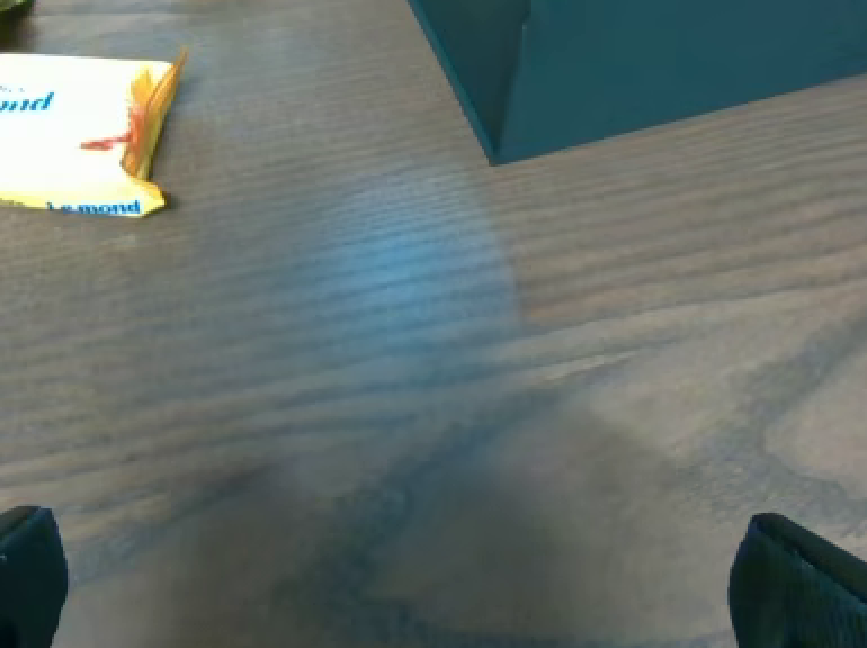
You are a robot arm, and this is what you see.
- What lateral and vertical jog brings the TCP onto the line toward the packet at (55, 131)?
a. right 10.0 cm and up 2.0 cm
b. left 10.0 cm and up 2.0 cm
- b
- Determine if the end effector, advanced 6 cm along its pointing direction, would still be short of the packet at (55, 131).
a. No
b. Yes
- b
